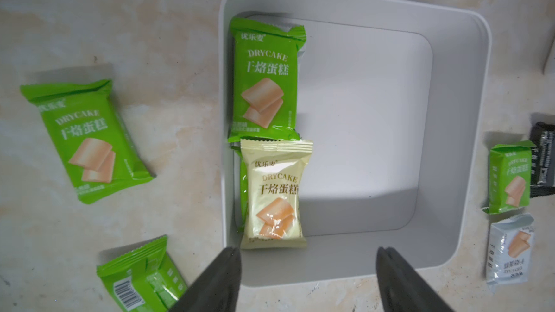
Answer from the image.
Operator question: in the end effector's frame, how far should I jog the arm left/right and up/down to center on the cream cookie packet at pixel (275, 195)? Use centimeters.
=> 1.8 cm to the left, 2.6 cm down
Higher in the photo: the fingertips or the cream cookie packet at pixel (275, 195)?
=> the cream cookie packet at pixel (275, 195)
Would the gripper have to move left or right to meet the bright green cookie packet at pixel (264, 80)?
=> left
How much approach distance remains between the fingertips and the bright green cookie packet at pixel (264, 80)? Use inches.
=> 3.3 in
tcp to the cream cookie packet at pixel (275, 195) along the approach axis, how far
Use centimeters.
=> 6.0 cm
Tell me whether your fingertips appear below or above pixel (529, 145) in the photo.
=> below
